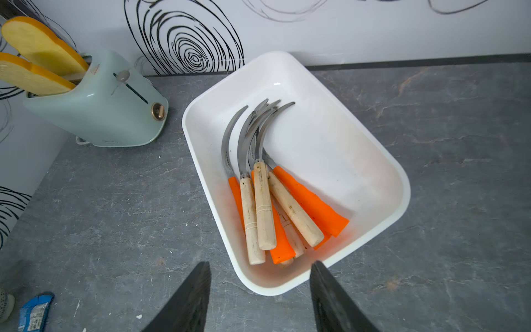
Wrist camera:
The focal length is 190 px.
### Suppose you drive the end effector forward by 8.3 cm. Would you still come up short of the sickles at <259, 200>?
yes

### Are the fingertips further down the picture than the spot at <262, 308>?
no

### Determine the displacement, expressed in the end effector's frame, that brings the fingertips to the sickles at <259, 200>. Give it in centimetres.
left: 0.4 cm, down: 7.6 cm, forward: 15.9 cm

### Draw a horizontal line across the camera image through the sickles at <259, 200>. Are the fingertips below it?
yes

